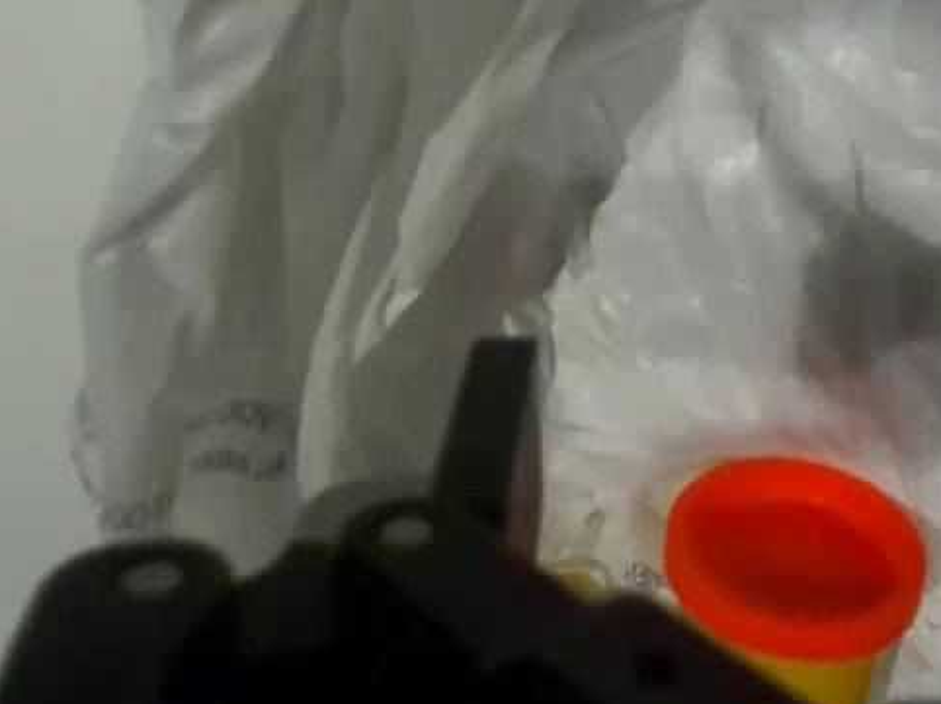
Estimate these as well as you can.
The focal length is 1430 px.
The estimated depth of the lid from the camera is 282 mm.
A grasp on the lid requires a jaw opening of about 51 mm.
